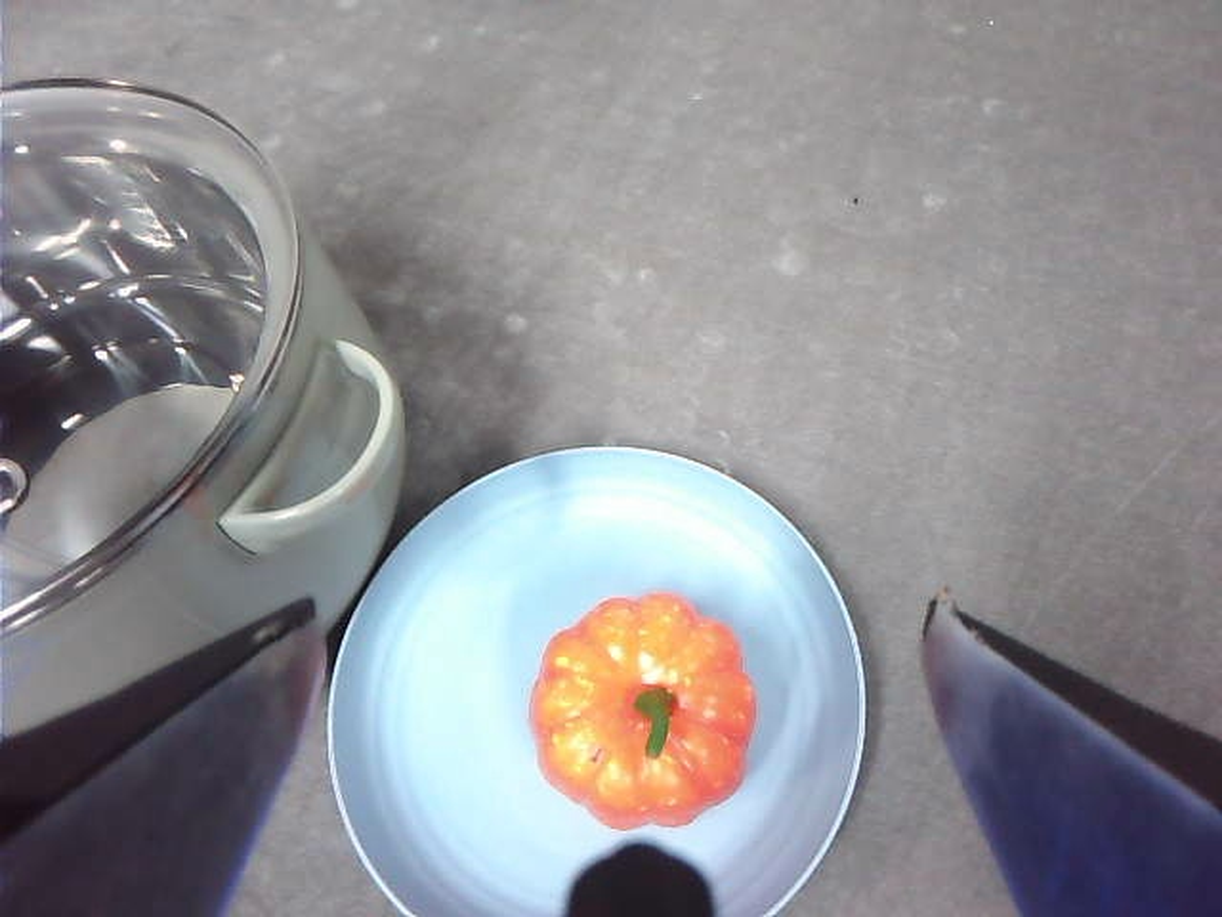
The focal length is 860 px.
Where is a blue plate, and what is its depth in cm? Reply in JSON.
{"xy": [461, 830], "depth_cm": 31.9}
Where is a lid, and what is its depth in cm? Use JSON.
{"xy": [149, 237], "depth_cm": 35.0}
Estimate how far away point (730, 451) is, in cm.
39.4
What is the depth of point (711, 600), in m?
0.36
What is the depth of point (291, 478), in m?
0.27
